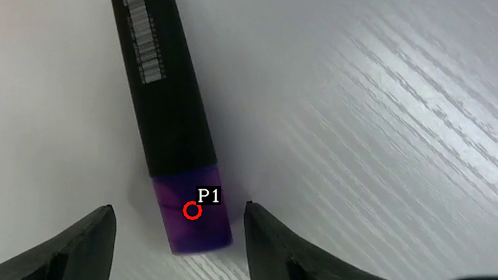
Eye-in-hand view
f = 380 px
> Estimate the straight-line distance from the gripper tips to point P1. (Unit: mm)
approx. 12 millimetres
